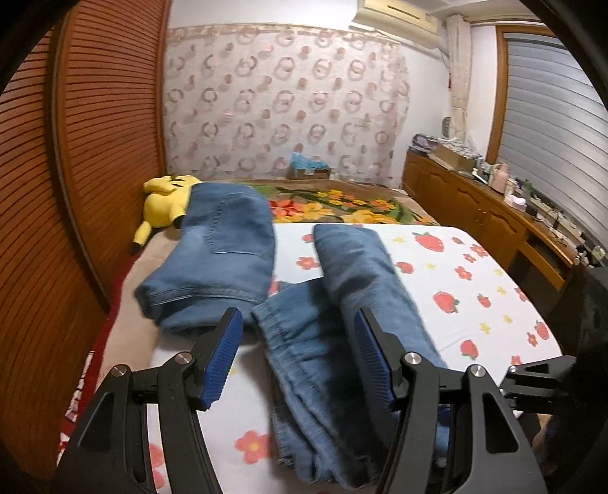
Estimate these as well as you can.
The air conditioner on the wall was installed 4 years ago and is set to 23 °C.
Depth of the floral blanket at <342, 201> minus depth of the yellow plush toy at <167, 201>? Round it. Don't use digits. forty-seven centimetres
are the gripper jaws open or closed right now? The gripper jaws are open.
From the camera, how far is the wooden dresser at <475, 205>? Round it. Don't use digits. one hundred thirty-one centimetres
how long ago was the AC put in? 4 years ago
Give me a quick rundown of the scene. A bedroom seen past two black gripper jaws with blue pads, with denim clothing lying on a white cloth printed with strawberries and flowers. A slatted brown wardrobe and a yellow plush toy are on the left, and a long wooden cabinet with clutter on top runs along the right. A patterned curtain hangs at the back, with an air conditioner high on the wall.
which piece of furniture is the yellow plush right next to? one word Wardrobe
